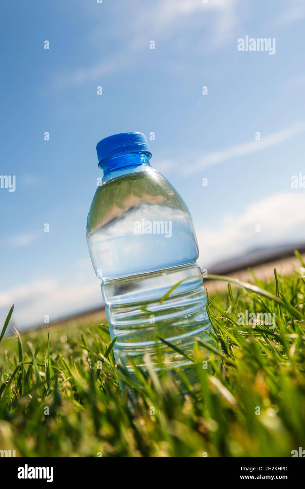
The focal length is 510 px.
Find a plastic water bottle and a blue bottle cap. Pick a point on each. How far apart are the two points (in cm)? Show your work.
Plastic water bottle: pixel (145, 259), depth ≈ 32.0 cm
Blue bottle cap: pixel (121, 145), depth ≈ 28.8 cm
Offset across the image ≈ 6.6 cm
Depth offset = 32.0 - 28.8 = 3.2 cm
Distance = √(offset across the image² + depth offset²) = √(6.6² + 3.2²) = 7.3 cm
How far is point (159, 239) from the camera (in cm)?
32.0
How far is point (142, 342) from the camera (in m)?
0.305
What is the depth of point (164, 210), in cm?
31.9
